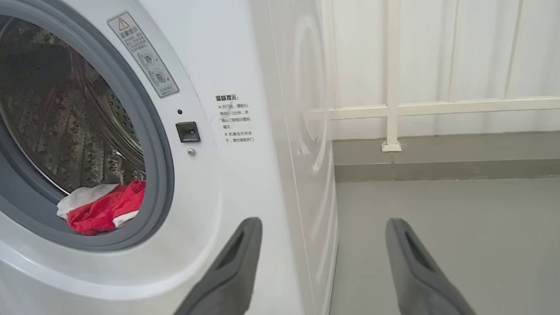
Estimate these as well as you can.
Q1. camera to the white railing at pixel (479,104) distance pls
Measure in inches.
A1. 43.7 inches.

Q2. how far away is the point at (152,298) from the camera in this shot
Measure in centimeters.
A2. 45.7 centimeters.

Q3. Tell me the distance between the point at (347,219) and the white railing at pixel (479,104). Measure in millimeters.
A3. 670 millimeters.

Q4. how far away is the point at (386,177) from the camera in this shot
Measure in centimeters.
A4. 116.4 centimeters.

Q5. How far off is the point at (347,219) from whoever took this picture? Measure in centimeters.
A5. 96.4 centimeters.

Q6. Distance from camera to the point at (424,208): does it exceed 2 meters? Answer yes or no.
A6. No.

